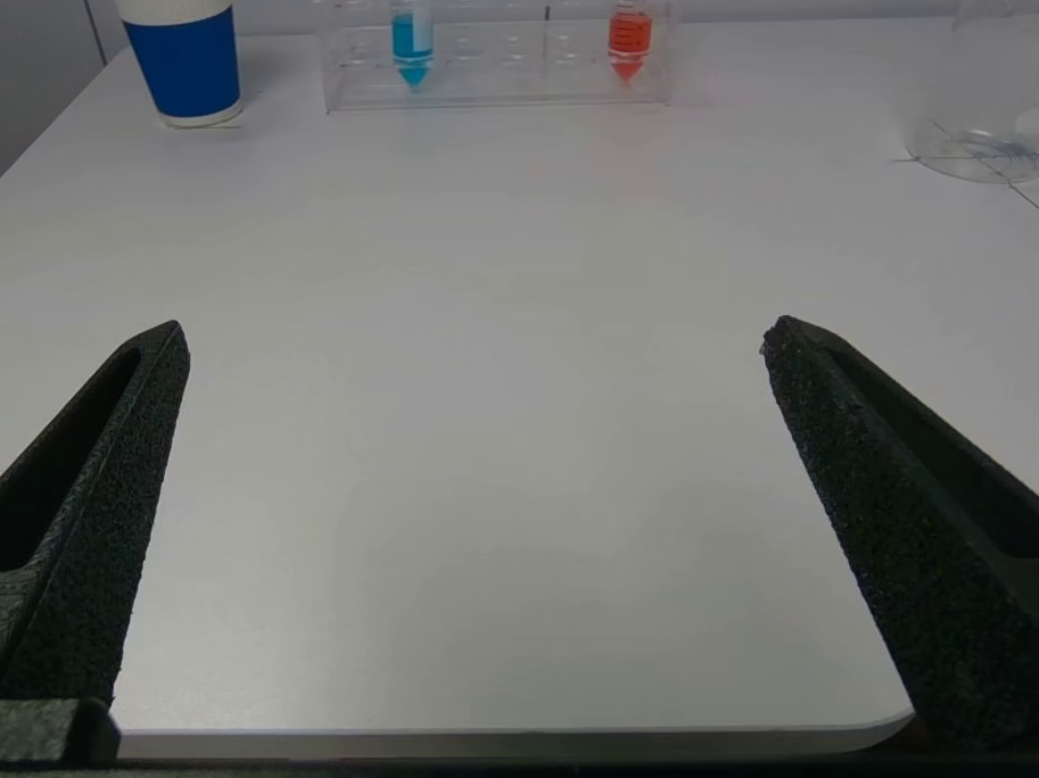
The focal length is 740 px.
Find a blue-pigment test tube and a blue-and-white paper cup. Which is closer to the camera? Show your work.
Blue-pigment test tube: pixel (412, 59), depth ≈ 51.2 cm
Blue-and-white paper cup: pixel (174, 17), depth ≈ 44.7 cm
Compare the depths: 44.7 < 51.2
Answer: blue-and-white paper cup
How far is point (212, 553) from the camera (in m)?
0.25
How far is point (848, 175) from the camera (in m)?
0.43
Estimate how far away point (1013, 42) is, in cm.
39.3
